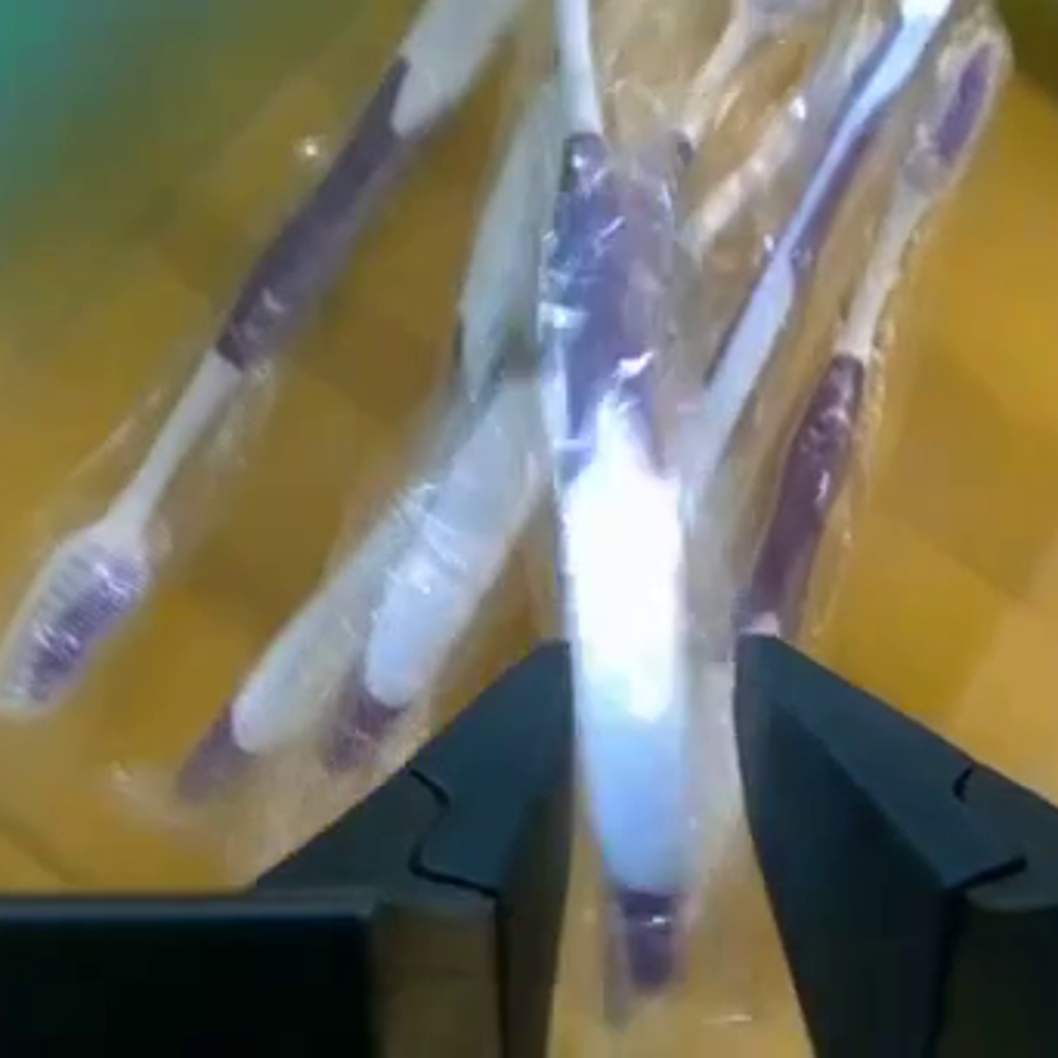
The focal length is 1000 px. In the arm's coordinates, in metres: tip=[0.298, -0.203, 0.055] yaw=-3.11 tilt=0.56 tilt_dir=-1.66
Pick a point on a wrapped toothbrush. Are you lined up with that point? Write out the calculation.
Wrapped toothbrush: at (617, 576)
Where the gripper would land: (659, 670)
Offset right in the image ≈ -0.005 m
Offset up in the image ≈ 0.011 m
Image right, in the arm's axes = (cos(yaw), sin(yaw)) = (cos(-3.11), sin(-3.11)) = (-1.000, -0.032)
Image up, in the arm's axes = (-sin(yaw), cos(yaw)) = (0.032, -1.000)
Move = offset right × image right + offset up × image up = -0.005 × (-1.000, -0.032) + 0.011 × (0.032, -1.000) = (0.005, -0.011) m
Goal = tip + move = (0.298, -0.203) + (0.005, -0.011) = (0.303, -0.214) m
Distance to move = √(0.005² + (-0.011)²) = 0.012 m
Lined up (within 0.02 m)? 0.012 < 0.02, so yes
